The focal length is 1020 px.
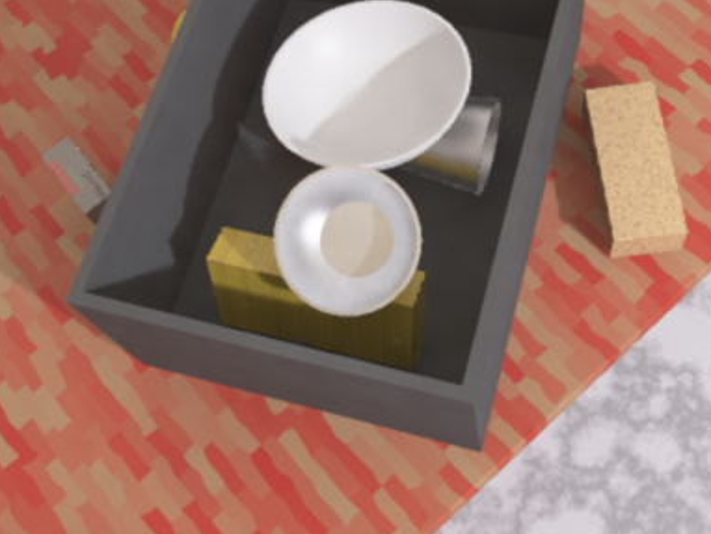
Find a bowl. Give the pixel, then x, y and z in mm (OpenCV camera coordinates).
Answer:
(367, 84), at (11, -158, 877)

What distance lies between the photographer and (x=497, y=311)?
70.6 centimetres

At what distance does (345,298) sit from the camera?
783 millimetres

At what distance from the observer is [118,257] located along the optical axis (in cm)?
78.4

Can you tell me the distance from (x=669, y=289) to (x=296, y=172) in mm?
345

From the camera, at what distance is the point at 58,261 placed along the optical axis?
0.947 metres

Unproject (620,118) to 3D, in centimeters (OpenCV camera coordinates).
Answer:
(22.9, -12.9, 87.2)

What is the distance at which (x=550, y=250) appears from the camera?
2.893 feet

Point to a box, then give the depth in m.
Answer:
(633, 170), 0.853 m

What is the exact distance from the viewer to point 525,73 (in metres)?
0.943

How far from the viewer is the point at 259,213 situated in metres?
0.931

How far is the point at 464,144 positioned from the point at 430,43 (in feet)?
0.300

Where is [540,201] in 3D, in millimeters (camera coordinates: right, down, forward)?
(162, -57, 887)

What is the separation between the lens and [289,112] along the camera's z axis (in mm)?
849
